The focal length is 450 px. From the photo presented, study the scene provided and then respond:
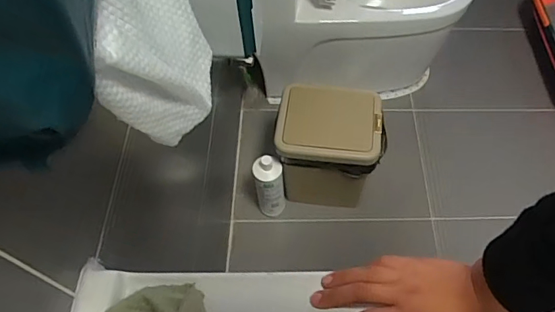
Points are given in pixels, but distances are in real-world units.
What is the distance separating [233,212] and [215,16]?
0.67 meters

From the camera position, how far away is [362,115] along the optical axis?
108.7 cm

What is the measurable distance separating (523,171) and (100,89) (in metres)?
1.60

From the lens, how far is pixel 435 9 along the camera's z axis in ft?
3.98

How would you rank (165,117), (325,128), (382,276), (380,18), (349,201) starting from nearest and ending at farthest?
(165,117), (382,276), (325,128), (380,18), (349,201)

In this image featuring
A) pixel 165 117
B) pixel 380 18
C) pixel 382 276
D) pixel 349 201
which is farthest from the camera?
pixel 349 201

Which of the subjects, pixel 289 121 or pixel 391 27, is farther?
pixel 391 27

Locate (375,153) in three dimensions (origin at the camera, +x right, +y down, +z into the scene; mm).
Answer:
(238, -7, 1067)

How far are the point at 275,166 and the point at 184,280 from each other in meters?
0.72

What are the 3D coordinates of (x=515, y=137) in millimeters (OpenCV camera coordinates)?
(845, -66, 1506)

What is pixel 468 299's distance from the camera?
399 mm

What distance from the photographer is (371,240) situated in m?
1.37

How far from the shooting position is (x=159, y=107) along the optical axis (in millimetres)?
267

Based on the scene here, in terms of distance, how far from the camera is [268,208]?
131.2 centimetres

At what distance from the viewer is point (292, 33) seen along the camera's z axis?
1257 mm

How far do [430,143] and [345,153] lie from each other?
63.3cm

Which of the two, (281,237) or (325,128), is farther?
(281,237)

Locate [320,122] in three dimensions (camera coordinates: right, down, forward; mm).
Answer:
(105, -83, 1085)

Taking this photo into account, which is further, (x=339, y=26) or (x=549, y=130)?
(x=549, y=130)

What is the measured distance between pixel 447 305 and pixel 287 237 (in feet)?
3.28

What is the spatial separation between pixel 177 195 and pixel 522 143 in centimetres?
117.0

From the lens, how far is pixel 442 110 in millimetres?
1532

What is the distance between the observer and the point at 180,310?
1.313 ft
